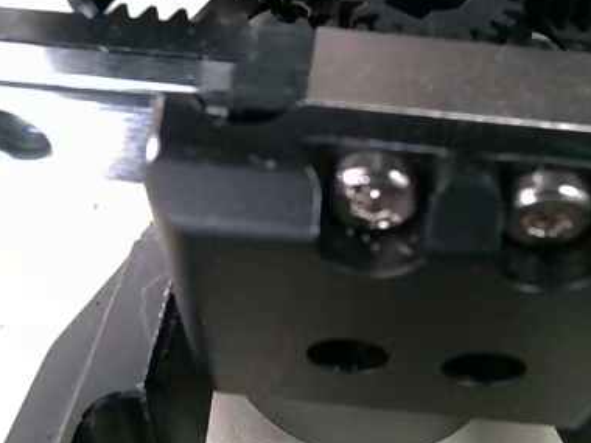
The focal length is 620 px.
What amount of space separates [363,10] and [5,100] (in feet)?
0.12

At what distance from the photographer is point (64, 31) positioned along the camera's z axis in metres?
0.06

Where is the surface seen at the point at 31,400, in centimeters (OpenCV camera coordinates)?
(-2.7, 1.8, 6.6)

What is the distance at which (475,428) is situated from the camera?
0.09 metres

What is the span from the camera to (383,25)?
60mm

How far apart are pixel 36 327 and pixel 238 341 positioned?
49 millimetres

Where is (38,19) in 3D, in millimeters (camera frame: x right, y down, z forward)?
(-25, -20, 59)

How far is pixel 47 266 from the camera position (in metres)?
0.10

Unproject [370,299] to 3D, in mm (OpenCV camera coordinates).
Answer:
(7, 7, 54)

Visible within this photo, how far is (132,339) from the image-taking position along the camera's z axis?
0.07 metres

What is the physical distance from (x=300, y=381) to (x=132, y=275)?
0.090 ft

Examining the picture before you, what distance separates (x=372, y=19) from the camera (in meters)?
0.06

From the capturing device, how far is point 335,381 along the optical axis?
0.07m

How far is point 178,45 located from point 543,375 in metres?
0.05

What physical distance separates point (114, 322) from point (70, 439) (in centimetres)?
1.5

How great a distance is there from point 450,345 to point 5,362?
0.218 feet

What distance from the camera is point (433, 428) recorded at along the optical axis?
0.09m

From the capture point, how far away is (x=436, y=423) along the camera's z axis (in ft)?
0.28
